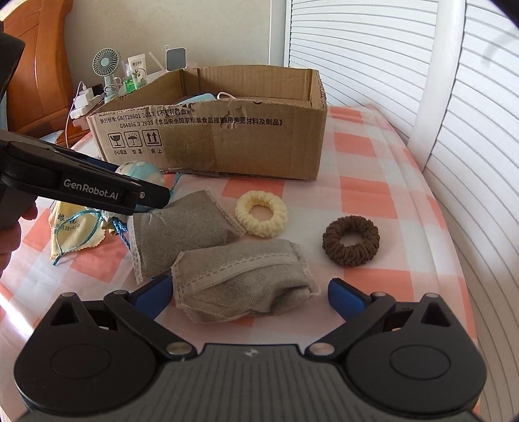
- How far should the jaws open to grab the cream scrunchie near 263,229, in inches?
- 1.7 inches
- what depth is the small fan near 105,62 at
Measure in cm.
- 55.5 centimeters
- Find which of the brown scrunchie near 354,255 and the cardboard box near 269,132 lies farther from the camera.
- The cardboard box
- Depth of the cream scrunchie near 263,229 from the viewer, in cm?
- 18.5 centimeters
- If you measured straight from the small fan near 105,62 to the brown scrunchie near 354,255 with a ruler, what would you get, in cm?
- 88.7 centimeters
